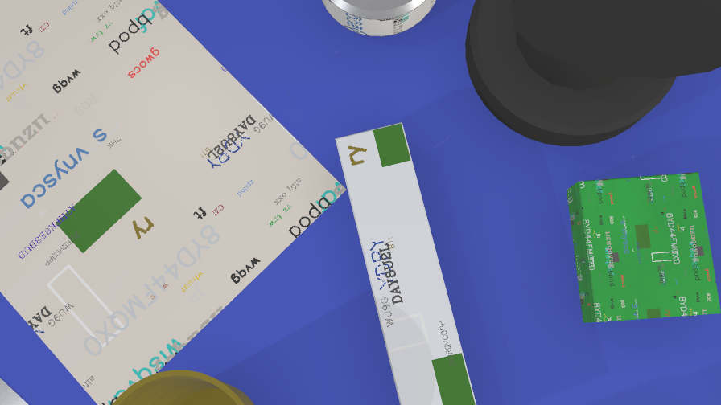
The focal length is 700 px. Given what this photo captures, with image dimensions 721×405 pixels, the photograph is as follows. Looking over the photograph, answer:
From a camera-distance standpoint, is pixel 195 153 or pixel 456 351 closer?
pixel 456 351

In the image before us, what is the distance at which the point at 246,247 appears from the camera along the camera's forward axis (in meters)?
0.46

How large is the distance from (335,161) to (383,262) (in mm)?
86

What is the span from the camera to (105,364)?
0.45 metres

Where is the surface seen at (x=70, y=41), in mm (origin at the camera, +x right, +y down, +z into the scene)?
(-203, -113, 487)

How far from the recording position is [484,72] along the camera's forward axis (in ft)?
1.43

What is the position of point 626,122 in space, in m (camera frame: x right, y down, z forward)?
(0.163, -0.049, 0.427)

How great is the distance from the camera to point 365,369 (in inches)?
17.33

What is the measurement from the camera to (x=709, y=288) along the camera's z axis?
410mm

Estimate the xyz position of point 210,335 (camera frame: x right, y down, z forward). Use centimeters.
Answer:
(-9.7, 8.6, 44.8)

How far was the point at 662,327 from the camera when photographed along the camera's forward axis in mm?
437

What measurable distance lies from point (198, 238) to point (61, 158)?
4.36 inches

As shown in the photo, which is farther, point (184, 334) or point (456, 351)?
point (184, 334)

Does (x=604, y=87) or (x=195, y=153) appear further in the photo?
(x=195, y=153)

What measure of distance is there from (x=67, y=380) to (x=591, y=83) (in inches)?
14.87

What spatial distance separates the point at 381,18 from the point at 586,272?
8.03 inches

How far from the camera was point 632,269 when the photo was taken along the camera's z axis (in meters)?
0.41

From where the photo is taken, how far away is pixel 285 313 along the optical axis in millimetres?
448

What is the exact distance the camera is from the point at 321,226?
18.00 inches

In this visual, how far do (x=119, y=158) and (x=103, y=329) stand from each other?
0.373ft

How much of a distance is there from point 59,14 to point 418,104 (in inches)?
10.26
